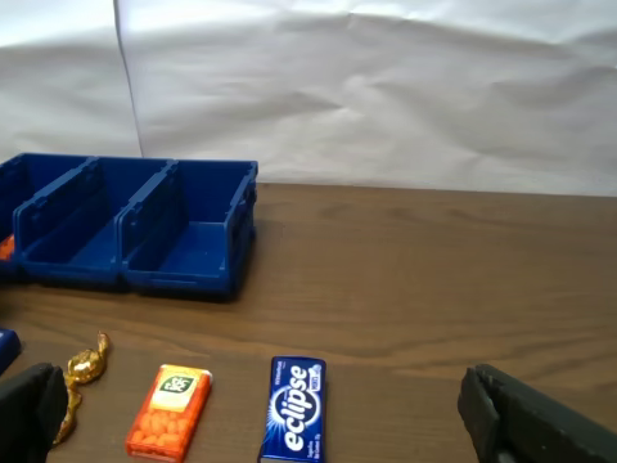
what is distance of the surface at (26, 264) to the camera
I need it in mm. 361 millimeters
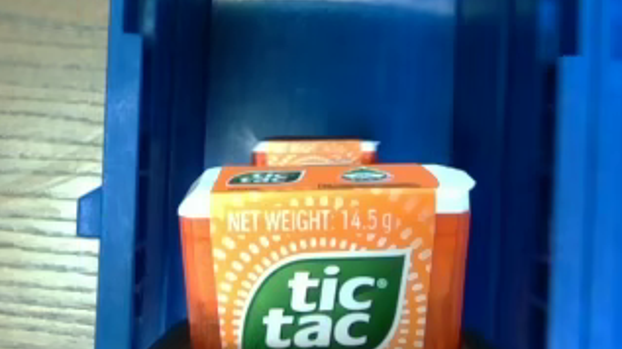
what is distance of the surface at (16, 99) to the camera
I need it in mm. 210 millimeters
